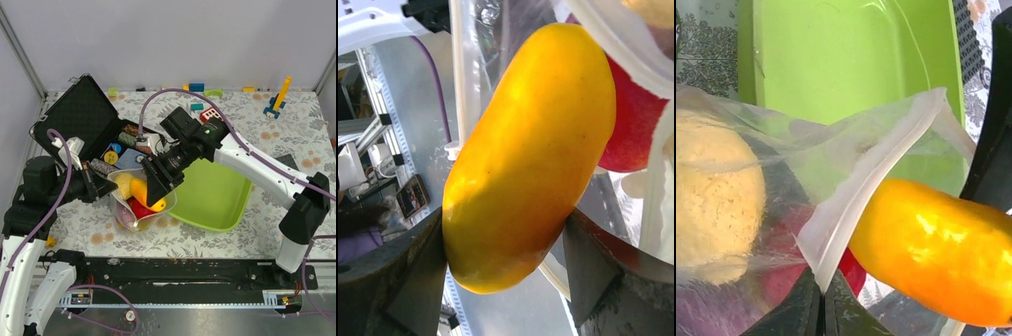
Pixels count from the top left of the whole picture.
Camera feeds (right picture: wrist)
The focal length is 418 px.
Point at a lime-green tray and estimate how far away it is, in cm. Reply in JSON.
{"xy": [851, 45], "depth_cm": 49.0}
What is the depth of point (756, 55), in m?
0.333
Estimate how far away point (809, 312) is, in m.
0.100
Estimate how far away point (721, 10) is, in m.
0.407
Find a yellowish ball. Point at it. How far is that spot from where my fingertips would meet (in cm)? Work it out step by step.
Where the fingertips would meet: pixel (822, 276), depth: about 14.9 cm
Yellowish ball: pixel (691, 194), depth: about 20.0 cm
Forward = object depth - fingertip depth = 20.0 - 14.9 = 5.1 cm
Right of the fingertips: about -6.3 cm
Down from the fingertips: about -3.2 cm
Distance = sqrt(forward^2 + right^2 + down^2) = sqrt(5.1^2 + (-6.3)^2 + (-3.2)^2) = 8.7 cm
